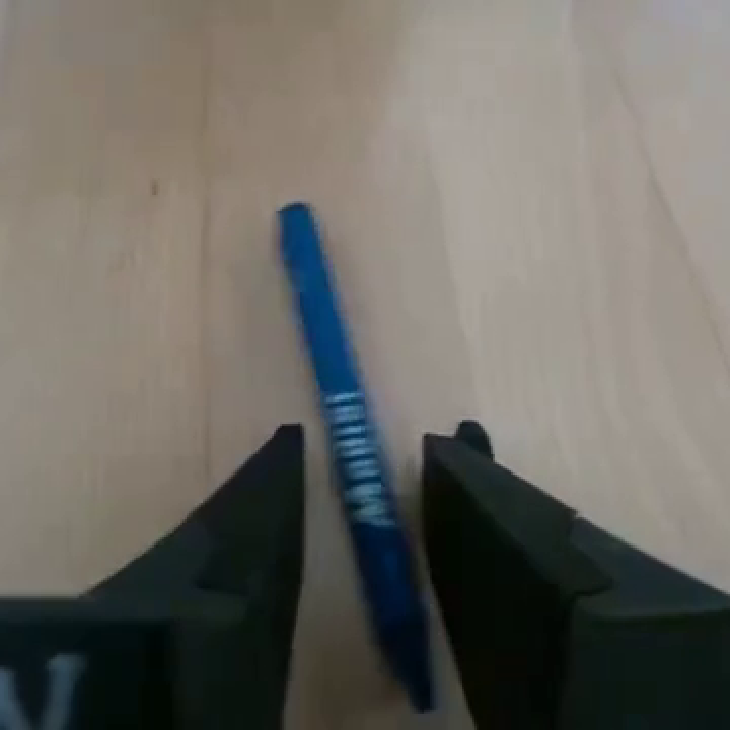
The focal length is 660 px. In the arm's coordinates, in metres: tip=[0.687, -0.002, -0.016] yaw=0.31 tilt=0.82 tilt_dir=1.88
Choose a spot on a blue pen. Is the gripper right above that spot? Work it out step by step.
Blue pen: at (347, 447)
Spot straight below the gripper: (367, 476)
Error right in the image ≈ -0.006 m
Error up in the image ≈ -0.004 m
Image right, in the arm's axes = (cos(yaw), sin(yaw)) = (cos(0.31), sin(0.31)) = (0.952, 0.305)
Image up, in the arm's axes = (-sin(yaw), cos(yaw)) = (-0.305, 0.952)
Move = error right · image right + error up · image up = -0.006 · (0.952, 0.305) + (-0.004) · (-0.305, 0.952) = (-0.004, -0.006) m
Target = tip + move = (0.687, -0.002) + (-0.004, -0.006) = (0.683, -0.008) m
Distance to move = √((-0.004)² + (-0.006)²) = 0.007 m
Lined up (within 0.02 m)? 0.007 < 0.02, so yes
